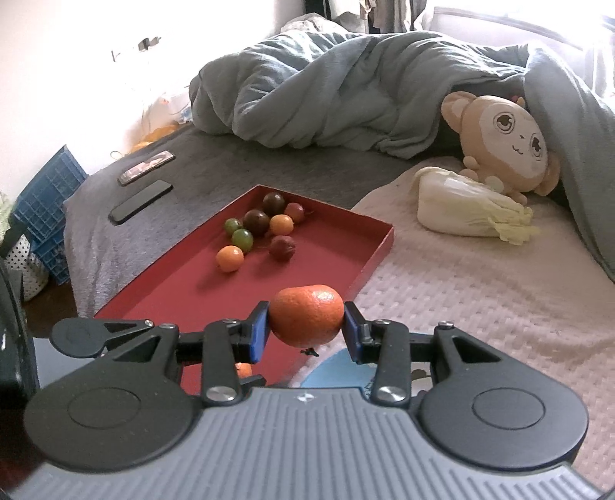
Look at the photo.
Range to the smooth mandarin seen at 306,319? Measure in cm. 12.0 centimeters.
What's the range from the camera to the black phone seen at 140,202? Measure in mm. 527 millimeters.
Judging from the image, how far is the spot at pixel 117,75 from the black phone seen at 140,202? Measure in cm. 131.1 centimeters.
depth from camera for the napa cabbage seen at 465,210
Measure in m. 0.334 meters.
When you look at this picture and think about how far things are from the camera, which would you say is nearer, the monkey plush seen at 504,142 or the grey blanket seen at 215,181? The monkey plush.
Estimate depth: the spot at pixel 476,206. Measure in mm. 328 millimeters.
